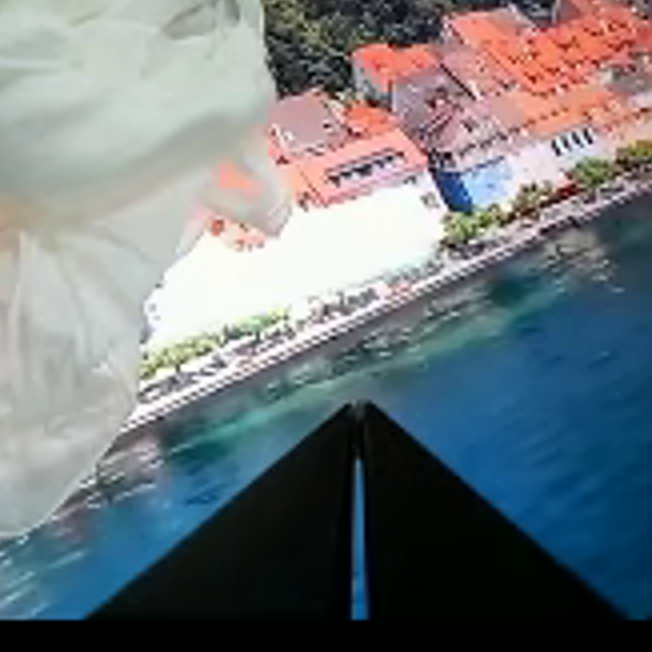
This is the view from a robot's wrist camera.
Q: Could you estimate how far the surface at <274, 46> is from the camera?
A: approx. 61.7 centimetres
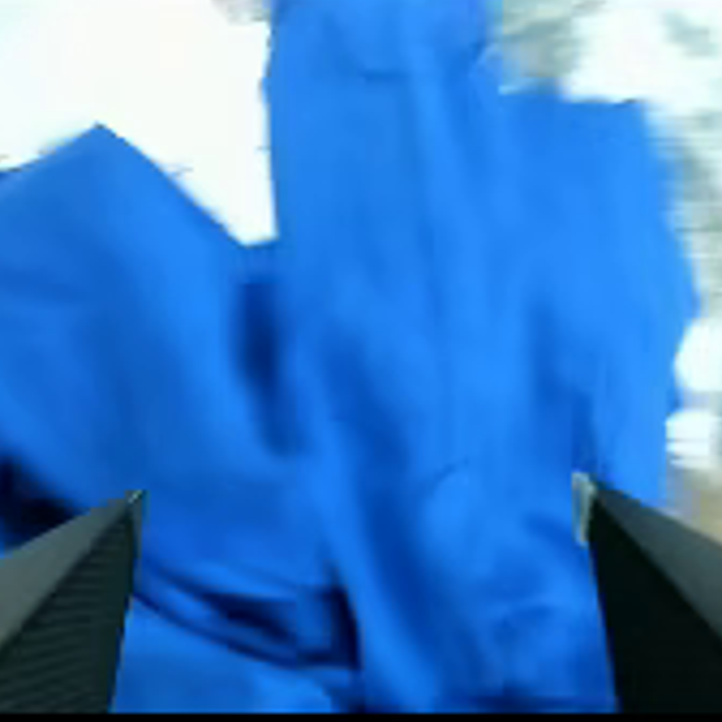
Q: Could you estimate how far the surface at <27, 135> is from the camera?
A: approx. 40.6 centimetres
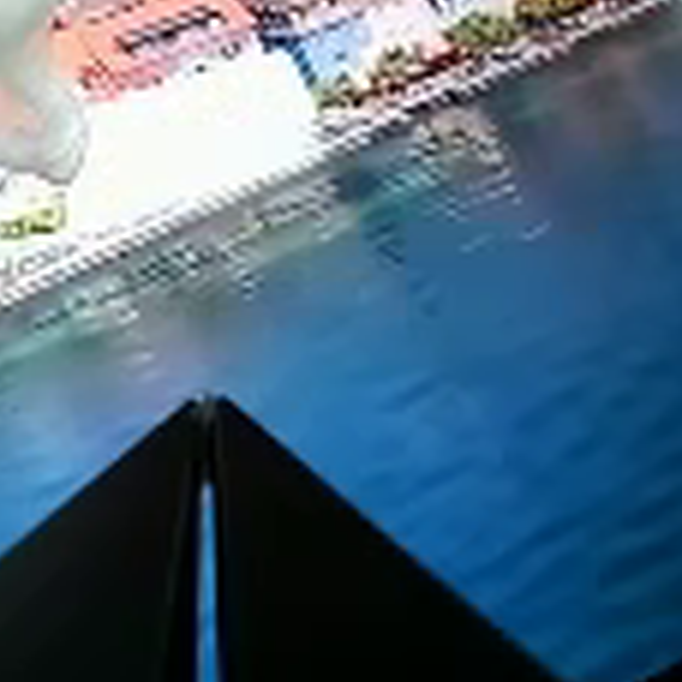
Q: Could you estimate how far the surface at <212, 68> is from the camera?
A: approx. 64.6 centimetres
